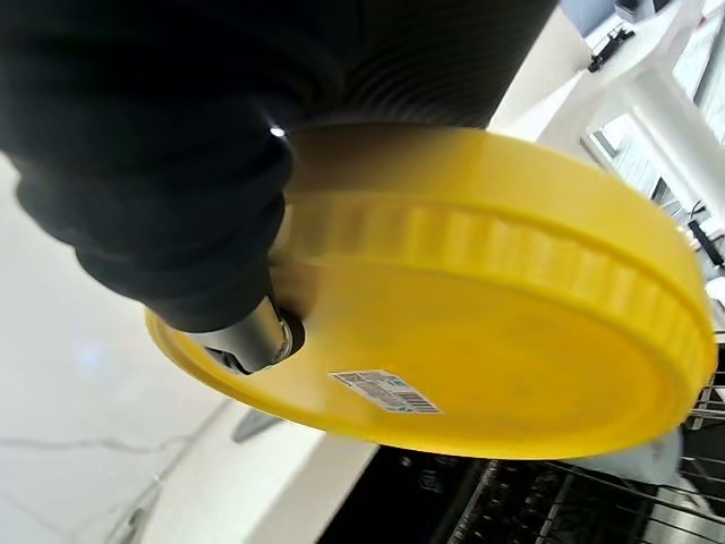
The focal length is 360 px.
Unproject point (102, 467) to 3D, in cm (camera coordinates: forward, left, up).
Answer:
(65.5, 45.2, -32.3)

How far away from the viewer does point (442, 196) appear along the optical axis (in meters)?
0.077

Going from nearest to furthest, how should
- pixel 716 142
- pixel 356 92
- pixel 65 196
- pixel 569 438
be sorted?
pixel 65 196 → pixel 356 92 → pixel 569 438 → pixel 716 142

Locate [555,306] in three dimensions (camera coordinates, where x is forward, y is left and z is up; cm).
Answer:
(8.3, -4.9, -0.3)

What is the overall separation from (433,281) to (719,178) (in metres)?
0.677

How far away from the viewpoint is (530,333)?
10.0 cm

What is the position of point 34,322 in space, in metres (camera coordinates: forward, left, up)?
(0.646, 0.573, -0.054)

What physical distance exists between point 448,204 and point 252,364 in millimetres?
65

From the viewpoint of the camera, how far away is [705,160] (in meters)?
0.494

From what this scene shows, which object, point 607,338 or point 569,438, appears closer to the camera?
point 607,338

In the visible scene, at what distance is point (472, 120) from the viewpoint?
8.6 centimetres

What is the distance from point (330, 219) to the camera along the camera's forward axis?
0.271 feet

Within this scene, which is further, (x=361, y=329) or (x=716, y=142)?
(x=716, y=142)

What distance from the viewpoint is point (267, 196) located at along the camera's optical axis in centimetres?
6.0

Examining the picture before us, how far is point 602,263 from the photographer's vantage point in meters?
0.082

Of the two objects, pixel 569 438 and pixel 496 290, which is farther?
pixel 569 438

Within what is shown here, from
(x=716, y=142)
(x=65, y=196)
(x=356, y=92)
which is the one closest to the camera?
(x=65, y=196)

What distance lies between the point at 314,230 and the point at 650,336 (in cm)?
8.8

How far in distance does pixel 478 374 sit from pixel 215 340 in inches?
3.74

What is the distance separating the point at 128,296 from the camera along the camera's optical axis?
0.063 meters

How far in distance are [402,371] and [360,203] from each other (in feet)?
0.277

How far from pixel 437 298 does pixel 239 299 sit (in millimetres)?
51

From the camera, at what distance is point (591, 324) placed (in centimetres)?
8.7
